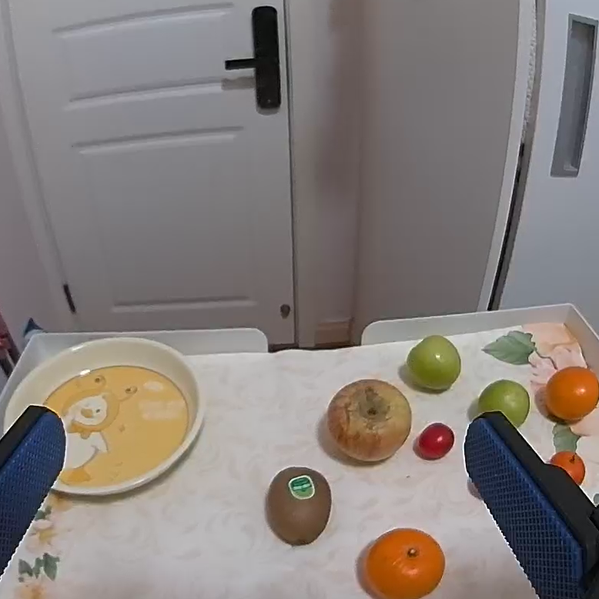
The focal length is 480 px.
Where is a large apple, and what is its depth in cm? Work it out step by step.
Pixel: (366, 415)
Endpoints: (339, 449), (398, 390)
Span in the image = √((398 − 339)² + (449 − 390)²) = 83 px
Actual span ≈ 6.9 cm
Distance = focal length × actual span ÷ span in the image = 480 × 6.9 ÷ 83 = 39.9 cm
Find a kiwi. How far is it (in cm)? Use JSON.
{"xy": [298, 498], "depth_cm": 32.3}
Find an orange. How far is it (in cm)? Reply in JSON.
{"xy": [405, 564], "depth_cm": 26.2}
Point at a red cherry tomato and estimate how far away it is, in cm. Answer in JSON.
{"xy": [434, 439], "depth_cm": 37.4}
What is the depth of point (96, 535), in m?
0.326
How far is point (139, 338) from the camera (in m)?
0.493
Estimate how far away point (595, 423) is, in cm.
37.9
